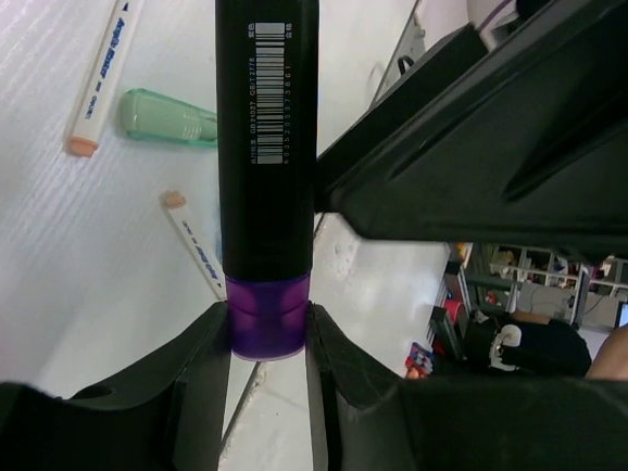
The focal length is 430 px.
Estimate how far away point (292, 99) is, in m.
0.104
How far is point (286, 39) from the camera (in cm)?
9.9
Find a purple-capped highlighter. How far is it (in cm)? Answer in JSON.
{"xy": [266, 37], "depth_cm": 9.8}
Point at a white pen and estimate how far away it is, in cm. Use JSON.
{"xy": [120, 33], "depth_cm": 21.8}
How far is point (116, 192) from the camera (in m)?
0.236
